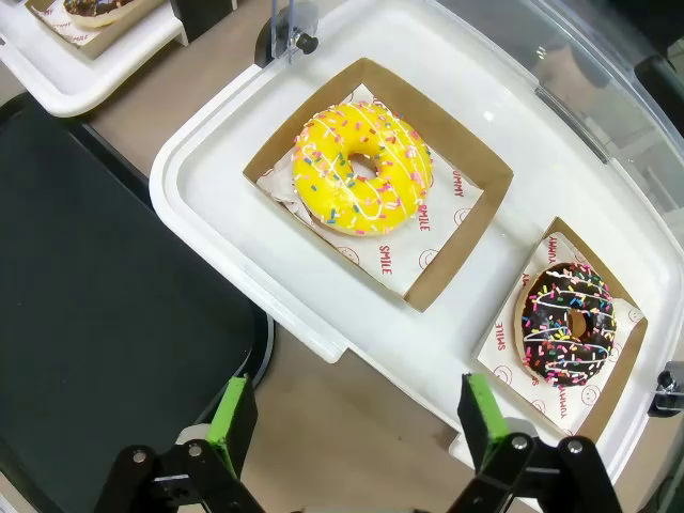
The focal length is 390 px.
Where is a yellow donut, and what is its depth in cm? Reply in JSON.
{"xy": [357, 205], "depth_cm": 23.0}
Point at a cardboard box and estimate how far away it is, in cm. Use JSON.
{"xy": [440, 130], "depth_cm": 26.6}
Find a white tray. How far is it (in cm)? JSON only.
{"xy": [203, 198], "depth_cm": 24.5}
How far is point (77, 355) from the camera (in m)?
0.225
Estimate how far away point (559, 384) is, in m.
0.235
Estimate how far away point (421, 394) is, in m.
0.246
